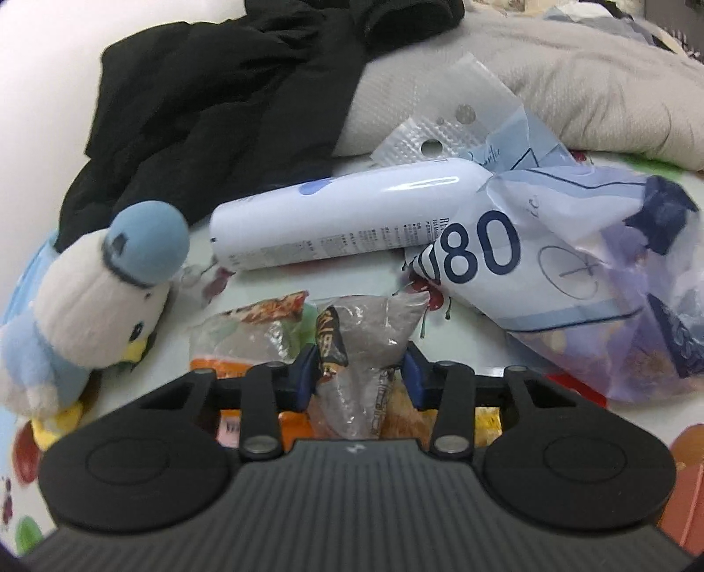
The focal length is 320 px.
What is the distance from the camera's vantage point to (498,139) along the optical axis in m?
0.233

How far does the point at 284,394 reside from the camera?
91 millimetres

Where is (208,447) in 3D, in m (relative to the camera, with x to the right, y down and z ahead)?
(-0.028, 0.034, 0.052)

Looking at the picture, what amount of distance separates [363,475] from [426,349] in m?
0.156

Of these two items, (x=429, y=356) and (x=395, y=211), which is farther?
(x=395, y=211)

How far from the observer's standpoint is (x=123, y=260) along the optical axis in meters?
0.193

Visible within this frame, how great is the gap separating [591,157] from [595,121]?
0.147 feet

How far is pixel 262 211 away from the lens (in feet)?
0.810

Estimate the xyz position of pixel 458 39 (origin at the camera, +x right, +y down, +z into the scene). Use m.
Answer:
(0.127, -0.289, 0.316)

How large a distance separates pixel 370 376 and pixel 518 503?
8.8 cm

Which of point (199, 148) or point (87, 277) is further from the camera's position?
point (199, 148)

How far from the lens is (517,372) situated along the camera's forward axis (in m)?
0.086

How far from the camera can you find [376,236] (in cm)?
23.4

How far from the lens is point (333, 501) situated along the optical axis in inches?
1.67

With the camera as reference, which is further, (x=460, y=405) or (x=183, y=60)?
(x=183, y=60)

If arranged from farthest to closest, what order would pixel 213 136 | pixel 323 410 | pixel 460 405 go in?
pixel 213 136, pixel 323 410, pixel 460 405

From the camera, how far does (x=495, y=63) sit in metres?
0.285

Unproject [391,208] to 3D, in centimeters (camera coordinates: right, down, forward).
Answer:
(2.5, -4.5, 22.7)

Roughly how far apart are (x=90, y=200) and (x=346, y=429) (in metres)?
0.546

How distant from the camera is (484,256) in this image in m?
0.171

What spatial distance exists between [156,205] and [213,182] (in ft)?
0.412

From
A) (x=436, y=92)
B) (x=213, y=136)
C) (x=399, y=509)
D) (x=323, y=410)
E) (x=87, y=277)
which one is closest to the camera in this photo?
(x=399, y=509)

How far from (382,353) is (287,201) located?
0.520 ft
